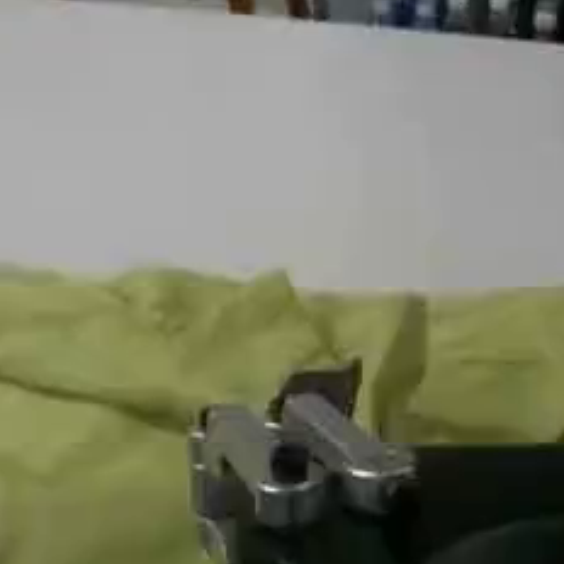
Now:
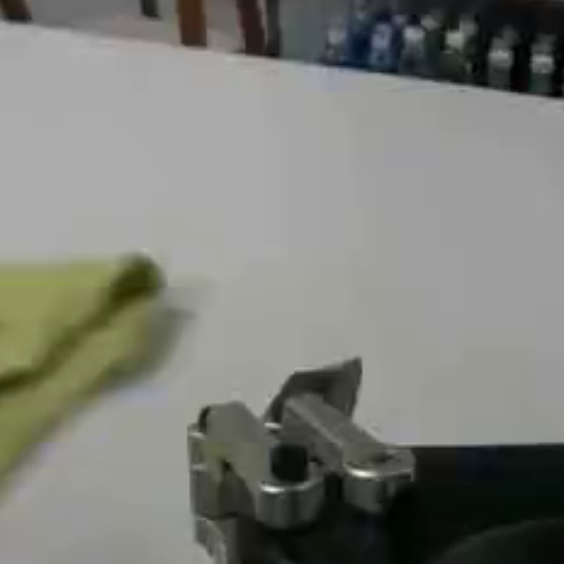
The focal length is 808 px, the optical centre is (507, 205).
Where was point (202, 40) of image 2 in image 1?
[248, 12]
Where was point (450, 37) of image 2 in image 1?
[494, 1]
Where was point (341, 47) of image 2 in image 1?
[386, 17]
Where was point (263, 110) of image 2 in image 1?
[326, 72]
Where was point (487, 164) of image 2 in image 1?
[548, 114]
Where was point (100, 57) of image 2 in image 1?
[165, 28]
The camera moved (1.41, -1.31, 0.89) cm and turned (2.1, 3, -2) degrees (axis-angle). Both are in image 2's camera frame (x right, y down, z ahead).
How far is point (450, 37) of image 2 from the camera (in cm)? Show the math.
Match in image 1: (494, 1)
Lens distortion: small
Corrected for the turn = (494, 1) rotated by (-2.1, -3, 2) degrees = (458, 31)
Shift in x = 458 − 450 = 8 px, too small to triangulate
Depth by eye ≈ 138.2 cm
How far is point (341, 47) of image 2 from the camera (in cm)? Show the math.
Match in image 1: (386, 17)
Lens distortion: small
Corrected for the turn = (386, 17) rotated by (-2.1, -3, 2) degrees = (350, 42)
Shift in x = 350 − 341 = 9 px, too small to triangulate
Depth by eye ≈ 142.1 cm
